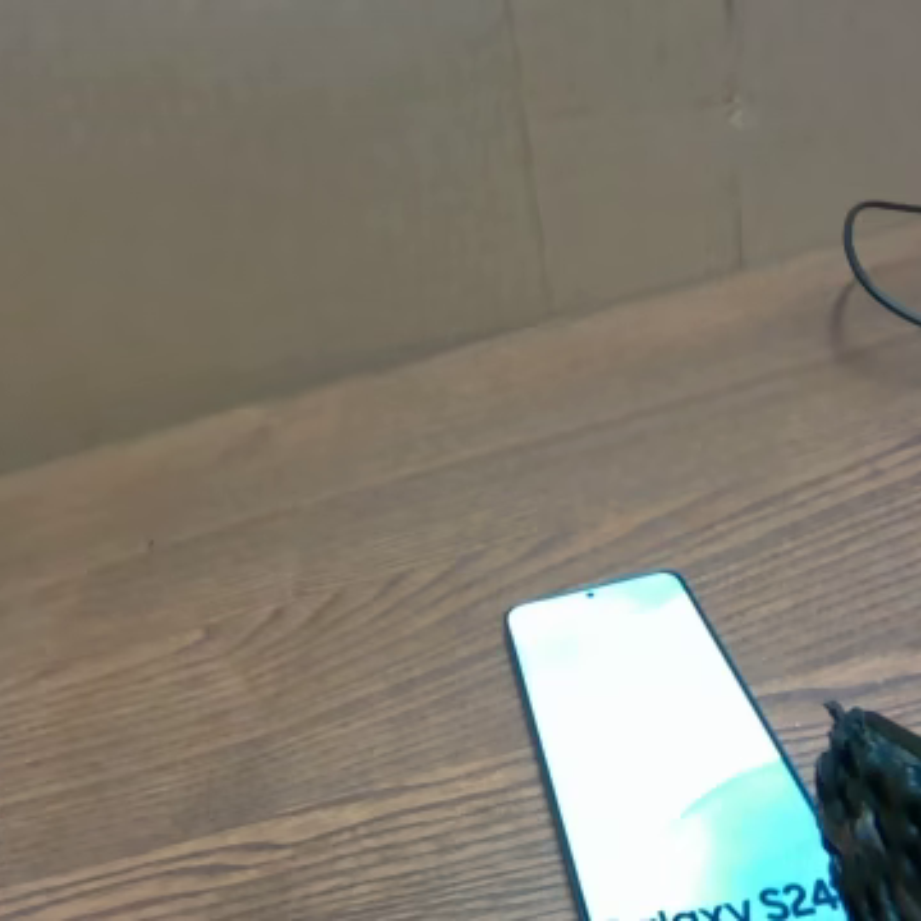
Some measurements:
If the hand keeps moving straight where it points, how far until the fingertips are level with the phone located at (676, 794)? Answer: 0.117 metres
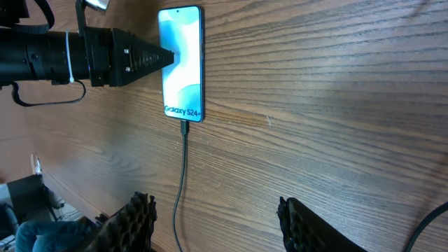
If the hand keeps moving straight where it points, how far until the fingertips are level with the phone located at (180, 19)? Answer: 0.266 metres
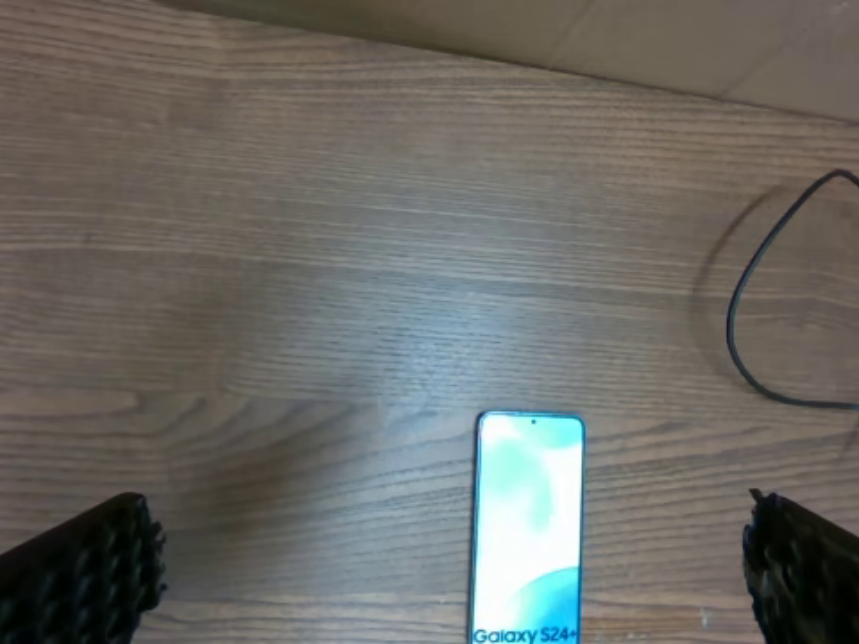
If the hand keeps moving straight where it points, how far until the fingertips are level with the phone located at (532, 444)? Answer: 0.245 metres
